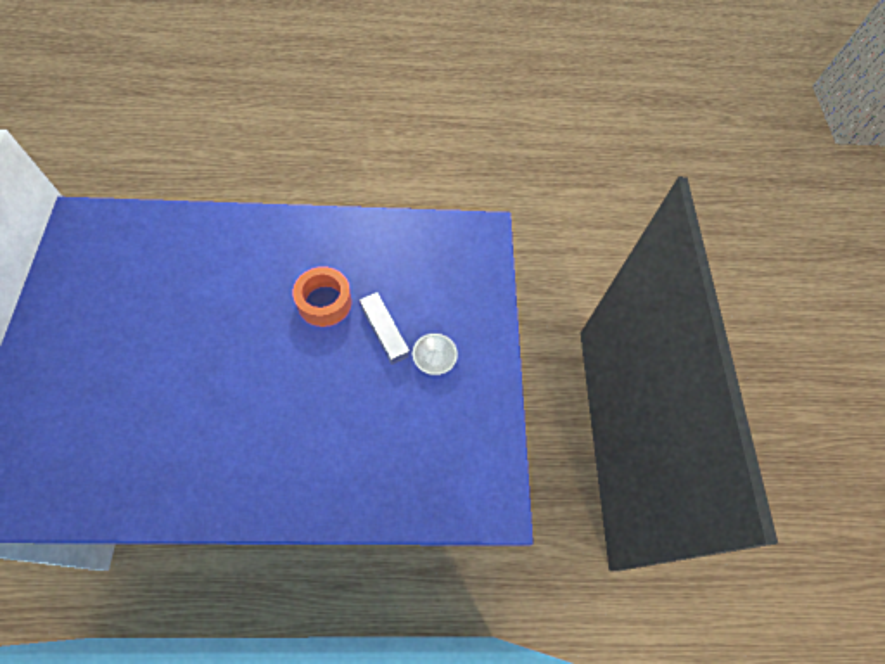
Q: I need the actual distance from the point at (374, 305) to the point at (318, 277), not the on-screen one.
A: 12.8 centimeters
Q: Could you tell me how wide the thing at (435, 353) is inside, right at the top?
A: 7.8 centimeters
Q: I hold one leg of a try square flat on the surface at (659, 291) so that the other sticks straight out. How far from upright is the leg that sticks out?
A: 90°
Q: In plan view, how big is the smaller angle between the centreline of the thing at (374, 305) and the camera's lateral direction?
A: 62°
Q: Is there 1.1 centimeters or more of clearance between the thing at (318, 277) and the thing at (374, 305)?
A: yes
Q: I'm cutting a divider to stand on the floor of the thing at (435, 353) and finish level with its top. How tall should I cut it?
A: 2.0 centimeters
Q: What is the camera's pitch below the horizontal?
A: 64°
